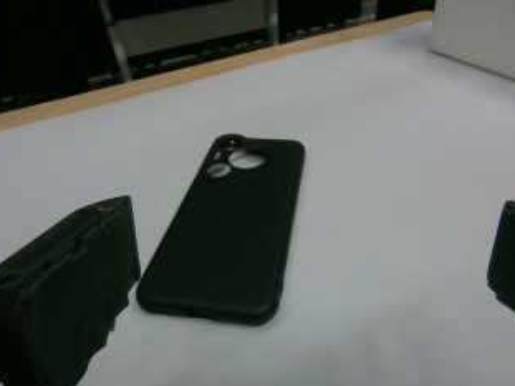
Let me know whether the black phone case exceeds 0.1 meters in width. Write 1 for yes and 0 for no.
0

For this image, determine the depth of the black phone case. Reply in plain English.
The distance from the camera to the black phone case is 0.20 meters.

